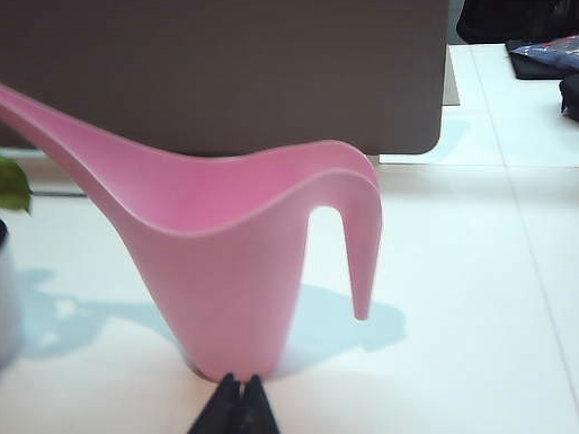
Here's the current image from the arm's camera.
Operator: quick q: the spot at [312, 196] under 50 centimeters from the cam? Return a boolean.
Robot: True
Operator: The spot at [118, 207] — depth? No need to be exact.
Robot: ~38 centimeters.
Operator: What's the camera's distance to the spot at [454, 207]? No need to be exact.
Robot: ~70 centimeters.
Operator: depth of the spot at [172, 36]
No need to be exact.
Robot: ~76 centimeters.
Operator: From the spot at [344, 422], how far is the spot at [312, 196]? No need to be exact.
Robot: ~20 centimeters.
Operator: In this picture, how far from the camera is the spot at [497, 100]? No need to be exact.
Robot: ~102 centimeters.
